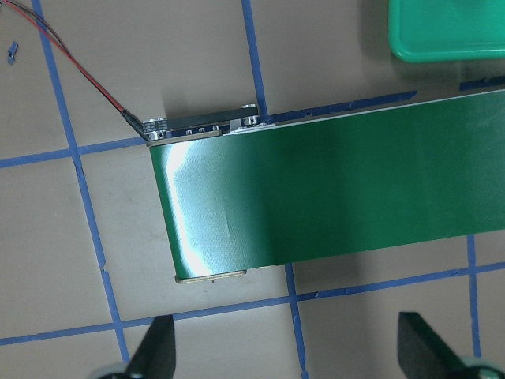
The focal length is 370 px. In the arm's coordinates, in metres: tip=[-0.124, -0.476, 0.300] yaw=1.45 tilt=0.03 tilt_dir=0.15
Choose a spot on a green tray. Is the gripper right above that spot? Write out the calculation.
Green tray: at (430, 31)
Spot straight below the gripper: (265, 212)
Error right in the image ≈ 0.197 m
Error up in the image ≈ 0.199 m
Image right, in the arm's axes = (cos(yaw), sin(yaw)) = (cos(1.45), sin(1.45)) = (0.121, 0.993)
Image up, in the arm's axes = (-sin(yaw), cos(yaw)) = (-0.993, 0.121)
Move = error right · image right + error up · image up = 0.197 · (0.121, 0.993) + 0.199 · (-0.993, 0.121) = (-0.174, 0.220) m
Goal = tip + move = (-0.124, -0.476) + (-0.174, 0.220) = (-0.298, -0.256) m
Length of the move = √((-0.174)² + 0.220²) = 0.280 m
Lined up (within 0.02 m)? 0.280 ≥ 0.02, so no
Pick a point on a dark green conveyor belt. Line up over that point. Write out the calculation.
Dark green conveyor belt: at (411, 174)
Spot straight below the gripper: (265, 212)
Error right in the image ≈ 0.154 m
Error up in the image ≈ 0.039 m
Image right, in the arm's axes = (cos(yaw), sin(yaw)) = (cos(1.45), sin(1.45)) = (0.121, 0.993)
Image up, in the arm's axes = (-sin(yaw), cos(yaw)) = (-0.993, 0.121)
Move = error right · image right + error up · image up = 0.154 · (0.121, 0.993) + 0.039 · (-0.993, 0.121) = (-0.020, 0.158) m
Goal = tip + move = (-0.124, -0.476) + (-0.020, 0.158) = (-0.144, -0.318) m
Length of the move = √((-0.020)² + 0.158²) = 0.159 m
Lined up already (within 0.02 m)? 0.159 ≥ 0.02, so no
